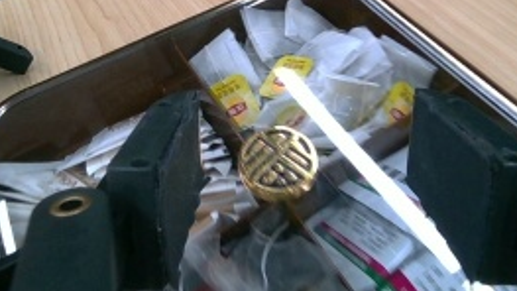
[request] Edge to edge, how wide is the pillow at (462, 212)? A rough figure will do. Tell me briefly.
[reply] This photo doesn't show any pillow.
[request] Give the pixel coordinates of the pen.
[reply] There isn't a pen in this view.
